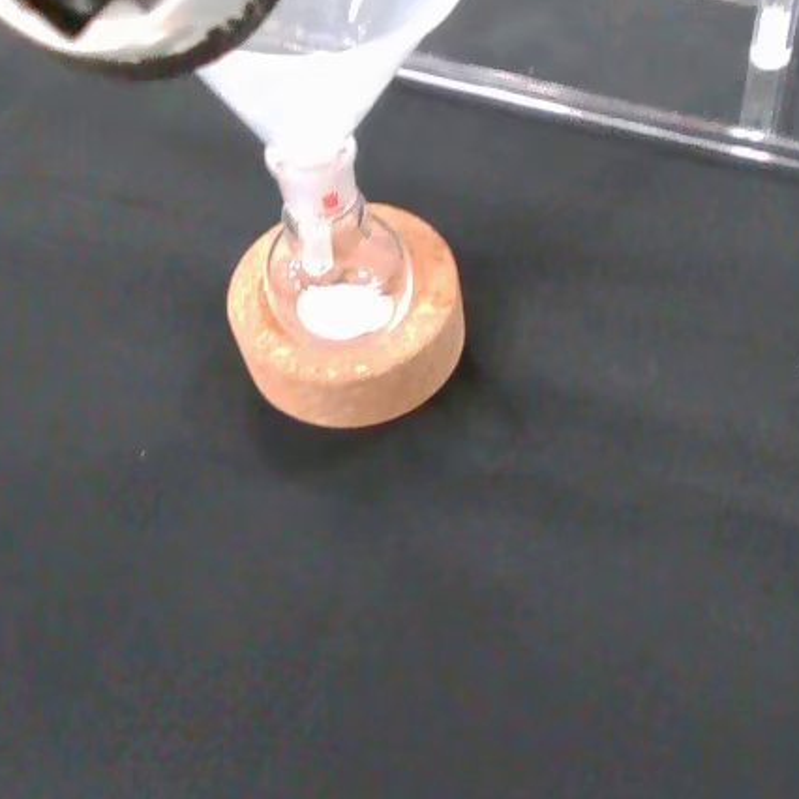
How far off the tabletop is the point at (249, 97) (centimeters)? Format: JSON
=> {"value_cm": 12.8}
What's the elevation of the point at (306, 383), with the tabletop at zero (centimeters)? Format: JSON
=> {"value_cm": 2.5}
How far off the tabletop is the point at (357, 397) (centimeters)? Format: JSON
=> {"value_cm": 1.8}
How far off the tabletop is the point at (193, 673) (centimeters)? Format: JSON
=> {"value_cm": 0.0}
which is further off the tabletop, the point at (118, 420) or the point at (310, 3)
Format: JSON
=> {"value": "point at (310, 3)"}
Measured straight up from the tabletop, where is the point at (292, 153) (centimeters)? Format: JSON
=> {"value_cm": 9.9}
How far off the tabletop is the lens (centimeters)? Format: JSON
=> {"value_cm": 32.2}
